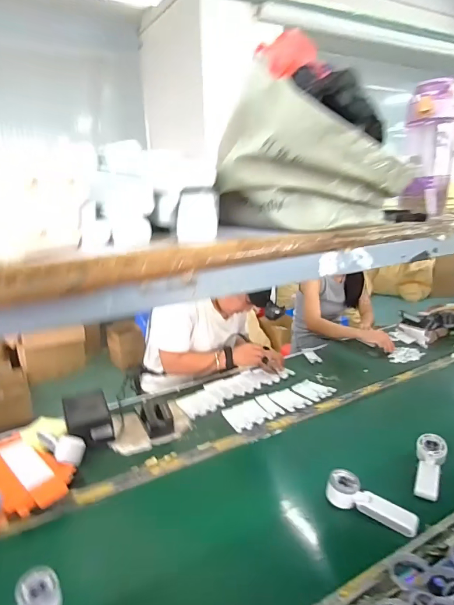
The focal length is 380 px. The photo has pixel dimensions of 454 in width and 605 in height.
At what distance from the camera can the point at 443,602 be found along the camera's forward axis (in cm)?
58.3

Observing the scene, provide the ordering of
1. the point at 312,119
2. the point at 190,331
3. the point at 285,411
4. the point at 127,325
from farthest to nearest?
1. the point at 127,325
2. the point at 190,331
3. the point at 285,411
4. the point at 312,119

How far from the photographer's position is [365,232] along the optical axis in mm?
456

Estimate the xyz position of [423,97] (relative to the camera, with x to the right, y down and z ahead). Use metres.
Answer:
(0.274, -0.289, 0.555)

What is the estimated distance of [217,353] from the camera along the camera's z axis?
1.24 m

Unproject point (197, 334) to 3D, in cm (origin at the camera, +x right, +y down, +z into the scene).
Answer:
(-10.4, 10.8, 127.1)

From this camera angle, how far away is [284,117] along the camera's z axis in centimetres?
38.8

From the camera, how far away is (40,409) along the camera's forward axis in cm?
210.7

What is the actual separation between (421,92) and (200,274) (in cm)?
47.0

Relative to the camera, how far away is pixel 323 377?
1.27 m

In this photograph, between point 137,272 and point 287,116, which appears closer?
point 137,272

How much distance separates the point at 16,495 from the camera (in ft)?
2.46

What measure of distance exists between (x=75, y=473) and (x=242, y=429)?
416 mm

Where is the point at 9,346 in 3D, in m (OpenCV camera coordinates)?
(-1.518, 0.305, 2.570)

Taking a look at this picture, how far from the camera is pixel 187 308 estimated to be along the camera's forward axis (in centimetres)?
123.9

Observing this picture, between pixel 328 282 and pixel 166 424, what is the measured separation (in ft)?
3.41

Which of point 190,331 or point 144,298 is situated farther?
point 190,331

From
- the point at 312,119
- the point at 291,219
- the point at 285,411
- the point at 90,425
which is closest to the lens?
the point at 312,119

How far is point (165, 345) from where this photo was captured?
4.264 ft

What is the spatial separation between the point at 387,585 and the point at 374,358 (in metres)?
0.84

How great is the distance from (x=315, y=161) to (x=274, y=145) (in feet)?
0.15

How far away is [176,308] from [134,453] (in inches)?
18.81
